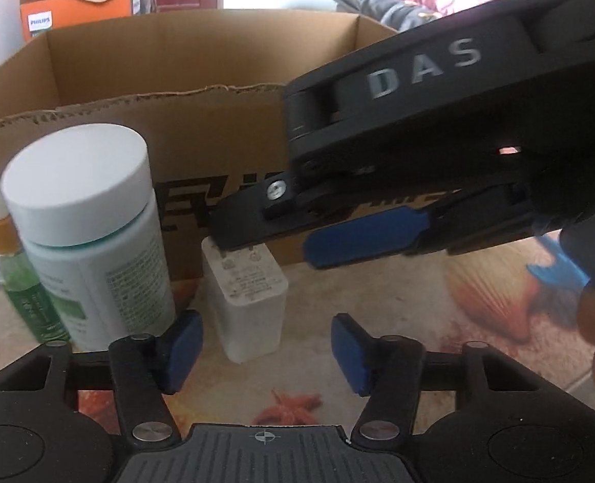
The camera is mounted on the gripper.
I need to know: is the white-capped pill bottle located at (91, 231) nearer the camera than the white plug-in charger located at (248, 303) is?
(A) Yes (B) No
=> (A) Yes
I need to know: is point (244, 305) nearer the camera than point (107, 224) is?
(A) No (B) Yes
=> (A) No
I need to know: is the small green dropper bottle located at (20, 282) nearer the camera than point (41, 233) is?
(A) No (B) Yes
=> (A) No
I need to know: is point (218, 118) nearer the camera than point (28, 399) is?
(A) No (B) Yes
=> (A) No
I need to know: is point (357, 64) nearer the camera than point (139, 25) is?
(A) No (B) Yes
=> (B) Yes
